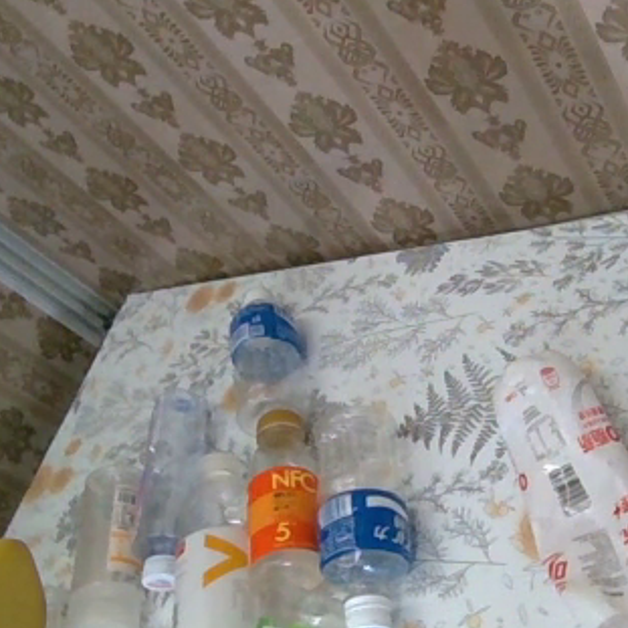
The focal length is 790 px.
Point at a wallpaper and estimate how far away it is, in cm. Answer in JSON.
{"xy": [208, 35], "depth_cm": 62.8}
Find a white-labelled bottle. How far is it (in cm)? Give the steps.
Location: (101, 604)
Edge pixels: (75, 558), (136, 558)
Size in the image = 136 - 75 = 61 px
Actual size ~ 5.3 cm
Distance = focal length * actual size / size in the image = 790 * 5.3 / 61 = 68.6 cm
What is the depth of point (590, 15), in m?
0.543
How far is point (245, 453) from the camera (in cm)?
72.0
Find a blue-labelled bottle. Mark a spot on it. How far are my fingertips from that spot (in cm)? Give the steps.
Where the fingertips would meet: pixel (433, 572), depth ~ 9.3 cm
Blue-labelled bottle: pixel (366, 534), depth ~ 53.4 cm
Forward = object depth - fingertip depth = 53.4 - 9.3 = 44.1 cm
Right of the fingertips ~ -4.0 cm
Down from the fingertips ~ 14.2 cm
Total distance = sqrt(forward**2 + right**2 + down**2) = sqrt(44.1**2 + (-4.0)**2 + 14.2**2) = 46.5 cm
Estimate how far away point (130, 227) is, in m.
0.876
